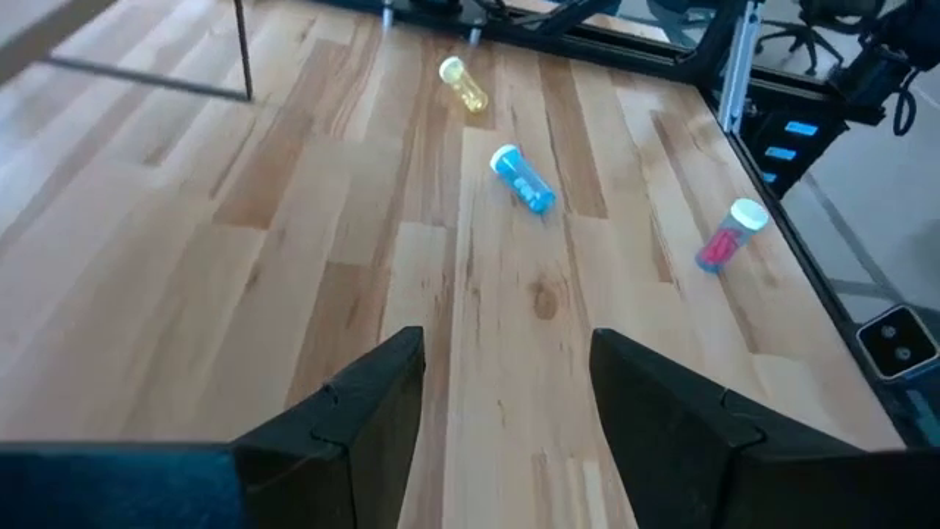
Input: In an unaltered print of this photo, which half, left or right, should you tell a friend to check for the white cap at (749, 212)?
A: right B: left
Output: A
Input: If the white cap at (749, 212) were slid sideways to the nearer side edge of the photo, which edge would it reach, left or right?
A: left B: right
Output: B
